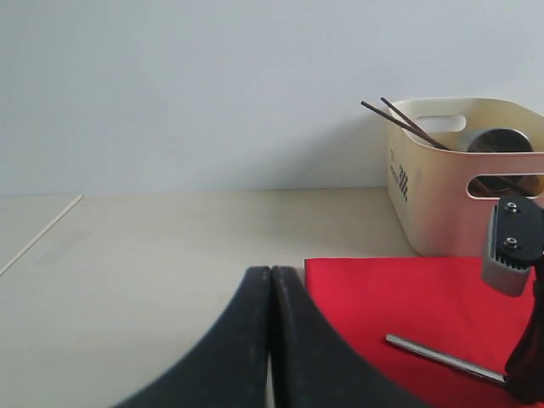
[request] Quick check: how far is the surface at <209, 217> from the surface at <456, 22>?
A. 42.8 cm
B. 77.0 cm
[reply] A
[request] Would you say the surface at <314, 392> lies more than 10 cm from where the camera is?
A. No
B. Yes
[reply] A
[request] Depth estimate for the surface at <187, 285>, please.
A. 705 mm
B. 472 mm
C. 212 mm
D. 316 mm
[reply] B
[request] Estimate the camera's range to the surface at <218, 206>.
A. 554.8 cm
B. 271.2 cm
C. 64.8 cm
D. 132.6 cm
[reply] C
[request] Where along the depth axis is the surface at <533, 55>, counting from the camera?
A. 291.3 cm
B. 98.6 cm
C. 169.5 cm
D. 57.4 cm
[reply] D
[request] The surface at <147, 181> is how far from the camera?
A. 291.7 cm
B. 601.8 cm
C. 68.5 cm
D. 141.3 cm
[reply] C
